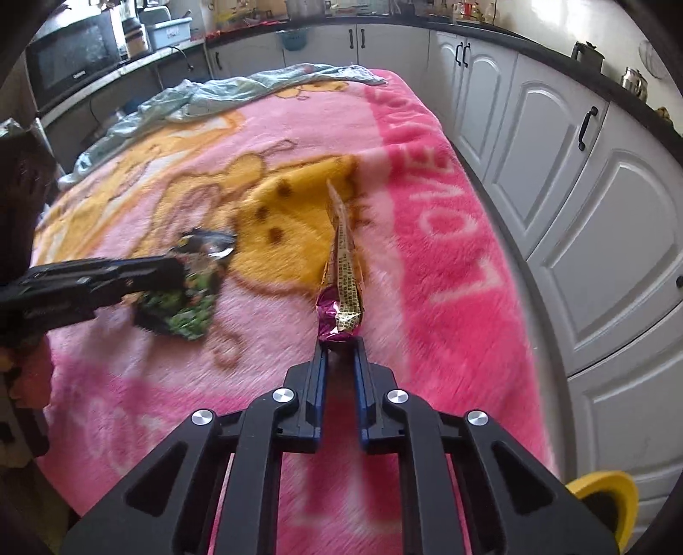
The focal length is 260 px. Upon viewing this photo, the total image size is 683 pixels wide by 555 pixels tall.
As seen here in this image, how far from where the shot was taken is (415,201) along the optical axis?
18.4cm

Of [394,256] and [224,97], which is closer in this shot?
[394,256]

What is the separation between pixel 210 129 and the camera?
0.303 metres

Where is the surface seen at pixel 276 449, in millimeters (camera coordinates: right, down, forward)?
(-18, 48, 61)

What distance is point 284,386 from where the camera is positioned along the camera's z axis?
88 millimetres

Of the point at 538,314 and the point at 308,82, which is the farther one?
the point at 538,314

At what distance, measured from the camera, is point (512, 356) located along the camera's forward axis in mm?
109

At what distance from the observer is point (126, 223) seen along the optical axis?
0.200 meters

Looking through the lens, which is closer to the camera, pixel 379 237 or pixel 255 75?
pixel 379 237

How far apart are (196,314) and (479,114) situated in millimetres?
1169

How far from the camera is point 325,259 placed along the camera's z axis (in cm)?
16.0

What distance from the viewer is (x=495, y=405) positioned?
0.317 feet

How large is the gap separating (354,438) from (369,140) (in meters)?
0.250

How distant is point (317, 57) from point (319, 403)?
163.0 cm

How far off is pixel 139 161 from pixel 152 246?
241 millimetres

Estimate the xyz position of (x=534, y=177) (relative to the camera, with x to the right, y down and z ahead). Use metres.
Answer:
(0.593, -0.313, 0.589)

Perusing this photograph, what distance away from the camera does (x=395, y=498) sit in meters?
0.080

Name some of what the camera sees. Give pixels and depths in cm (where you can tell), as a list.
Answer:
- microwave (73,60)
- blanket (448,256): 15.3 cm
